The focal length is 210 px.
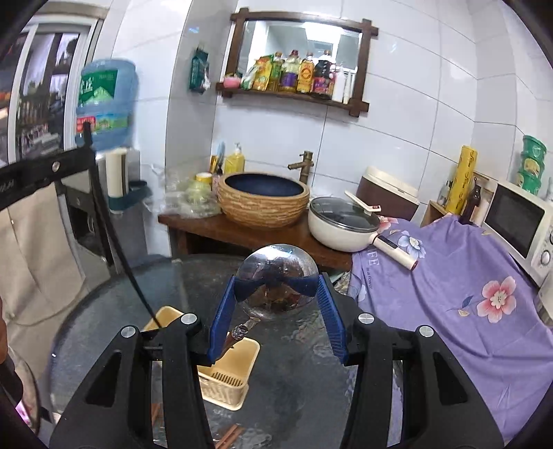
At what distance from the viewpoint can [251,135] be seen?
3.436ft

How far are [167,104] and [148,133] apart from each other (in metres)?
0.160

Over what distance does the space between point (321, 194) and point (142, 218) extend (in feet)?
3.068

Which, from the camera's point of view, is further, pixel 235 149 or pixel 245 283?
pixel 235 149

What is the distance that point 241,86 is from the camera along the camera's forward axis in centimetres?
87.1

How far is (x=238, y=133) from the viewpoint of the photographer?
1056 mm

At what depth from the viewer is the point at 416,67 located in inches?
27.48

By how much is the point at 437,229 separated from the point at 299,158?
0.777 meters

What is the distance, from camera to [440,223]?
78.5cm

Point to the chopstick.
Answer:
(230, 436)

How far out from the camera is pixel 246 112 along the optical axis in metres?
1.001

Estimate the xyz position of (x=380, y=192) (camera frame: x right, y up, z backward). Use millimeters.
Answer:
(430, 126, -799)

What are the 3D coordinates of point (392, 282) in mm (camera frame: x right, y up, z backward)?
(398, -203, -634)

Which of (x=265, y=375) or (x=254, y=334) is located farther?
(x=254, y=334)

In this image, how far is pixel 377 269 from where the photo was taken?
67.6 centimetres

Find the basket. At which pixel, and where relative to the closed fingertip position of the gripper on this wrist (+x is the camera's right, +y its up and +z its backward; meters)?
(224, 376), offset (-0.089, -0.228, -0.158)

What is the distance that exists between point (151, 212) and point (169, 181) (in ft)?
0.505

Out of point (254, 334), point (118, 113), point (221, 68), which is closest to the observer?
point (254, 334)

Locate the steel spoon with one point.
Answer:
[278, 276]

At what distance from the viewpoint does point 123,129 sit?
65.9cm
